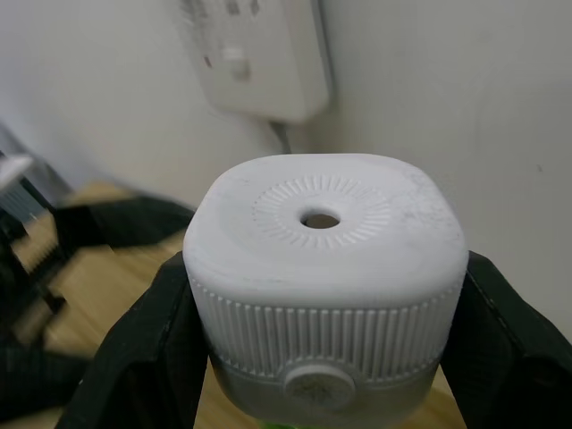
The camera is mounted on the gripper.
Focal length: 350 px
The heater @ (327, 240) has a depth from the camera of 7 centimeters.
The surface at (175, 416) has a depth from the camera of 7 centimeters.
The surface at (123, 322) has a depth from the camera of 6 centimeters.
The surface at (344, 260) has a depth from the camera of 6 centimeters.
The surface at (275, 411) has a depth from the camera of 7 centimeters.
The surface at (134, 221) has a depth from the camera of 15 centimeters.
